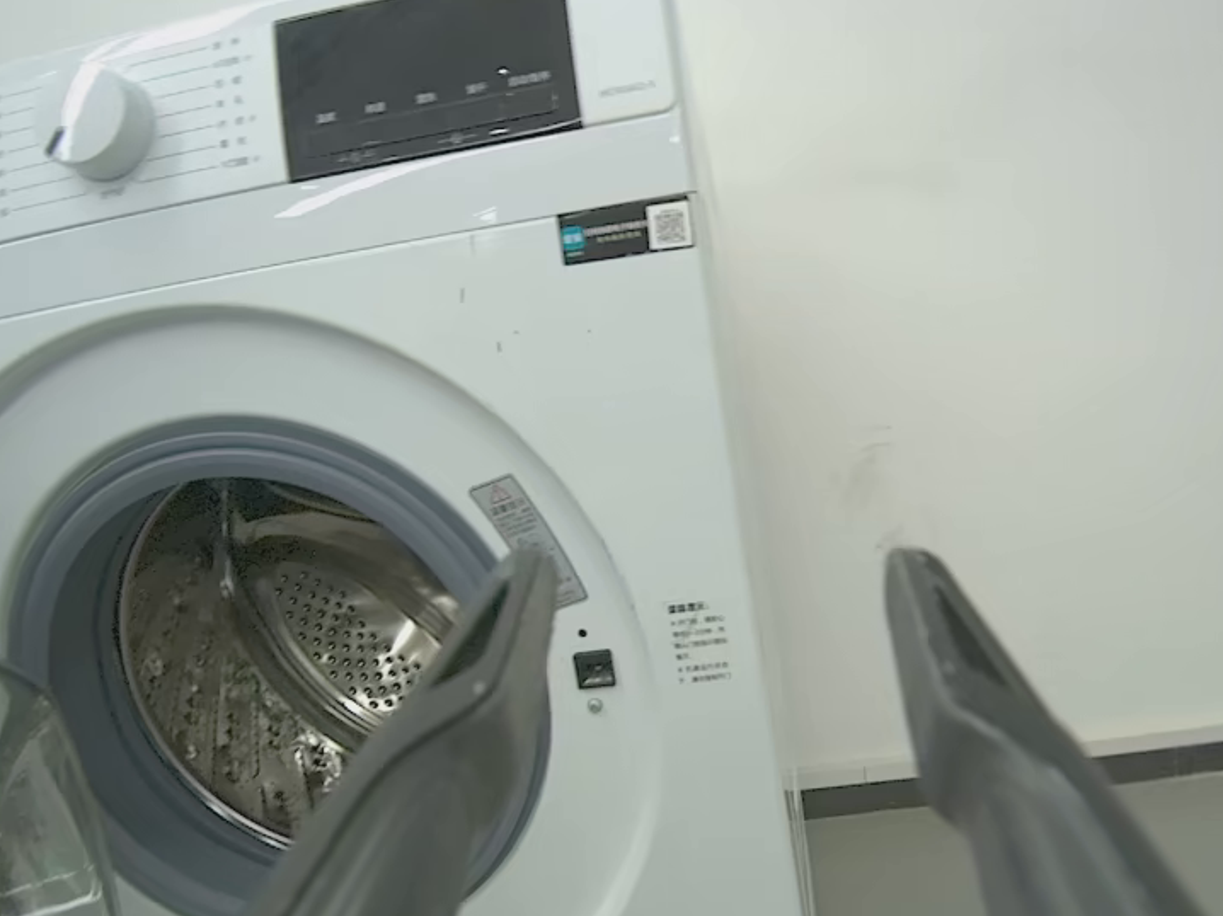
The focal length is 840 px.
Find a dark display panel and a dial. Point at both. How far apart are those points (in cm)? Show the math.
Dark display panel: pixel (424, 72), depth: about 41.0 cm
Dial: pixel (101, 125), depth: about 41.4 cm
Difference across the image: about 16.6 cm
Depth difference = 41.4 - 41.0 = 0.4 cm
Straight-line distance = sqrt(difference across the image^2 + depth difference^2) = sqrt(16.6^2 + 0.4^2) = 16.6 cm
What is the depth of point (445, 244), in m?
0.421
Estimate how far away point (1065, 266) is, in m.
0.941
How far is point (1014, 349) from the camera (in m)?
0.968
